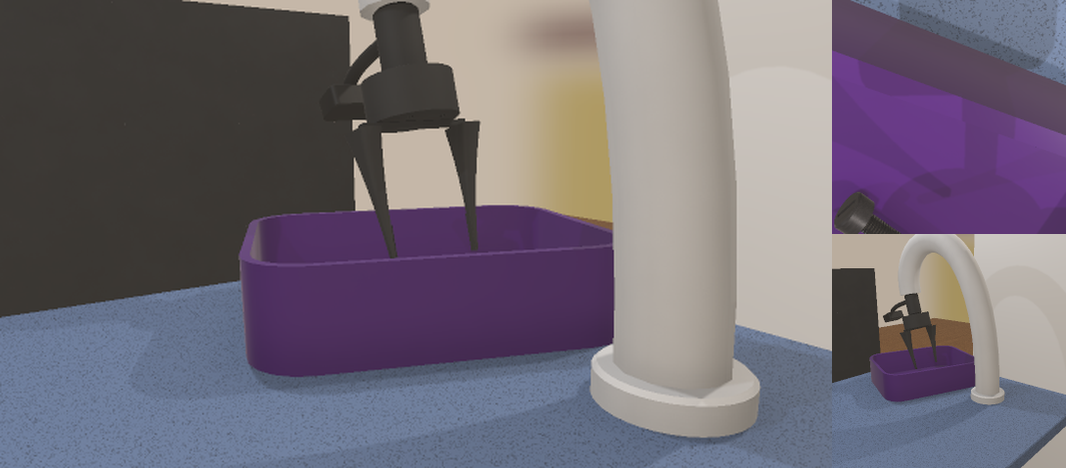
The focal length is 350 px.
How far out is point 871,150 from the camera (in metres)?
0.192

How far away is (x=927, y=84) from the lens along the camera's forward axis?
0.339ft

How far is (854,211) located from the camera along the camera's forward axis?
0.186 meters

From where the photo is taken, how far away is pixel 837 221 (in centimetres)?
19.2
